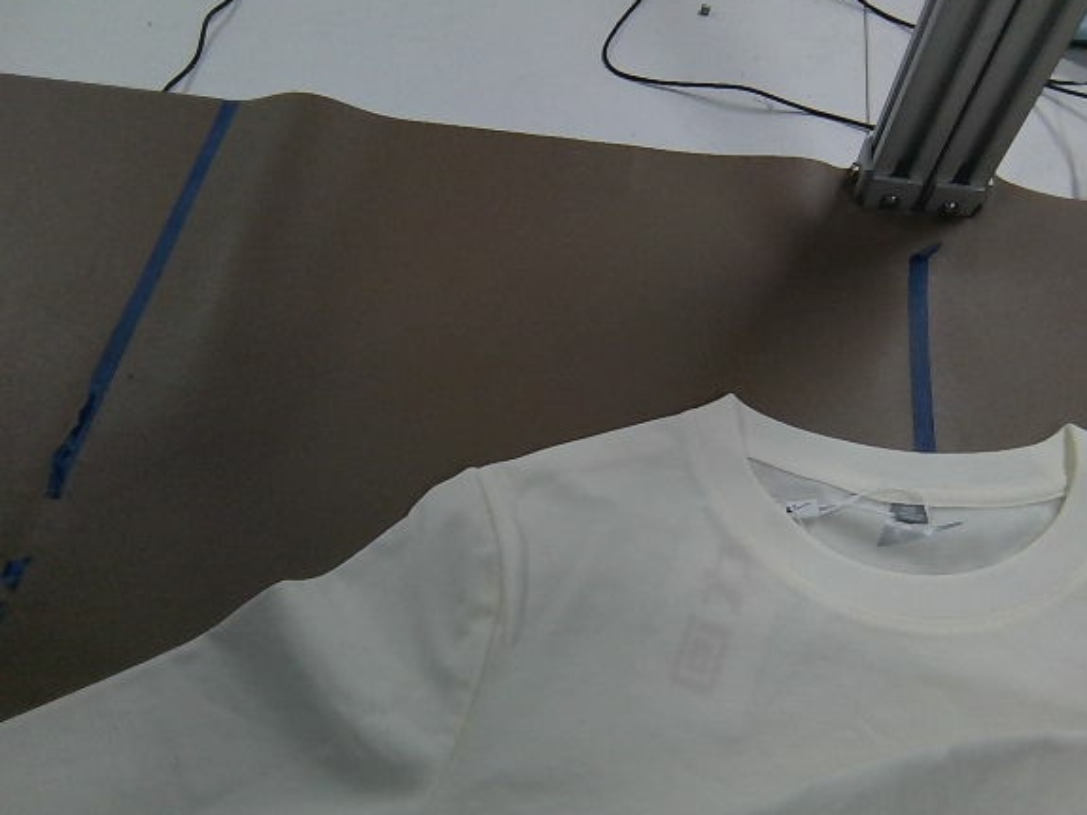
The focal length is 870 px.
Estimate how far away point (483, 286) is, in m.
0.456
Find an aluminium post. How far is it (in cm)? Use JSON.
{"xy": [955, 87], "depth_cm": 41.4}
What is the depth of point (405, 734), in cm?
34.8
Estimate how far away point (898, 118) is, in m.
0.432
